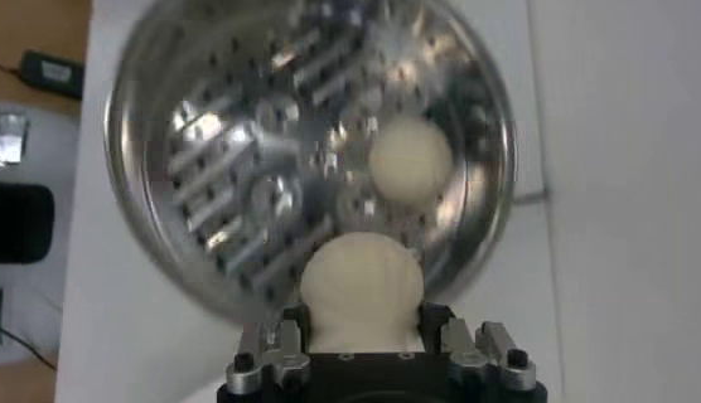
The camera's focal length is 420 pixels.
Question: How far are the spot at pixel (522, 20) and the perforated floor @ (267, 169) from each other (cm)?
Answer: About 49.1 centimeters apart.

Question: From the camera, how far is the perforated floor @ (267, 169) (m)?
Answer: It's roughly 0.357 meters from the lens.

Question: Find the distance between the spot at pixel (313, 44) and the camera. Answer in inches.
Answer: Close to 15.4 inches.

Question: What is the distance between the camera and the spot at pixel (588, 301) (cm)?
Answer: That's 50.8 centimeters.

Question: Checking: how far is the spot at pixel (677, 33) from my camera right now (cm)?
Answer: I'd say 42.0 centimeters.

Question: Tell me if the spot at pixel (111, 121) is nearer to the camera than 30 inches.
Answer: yes

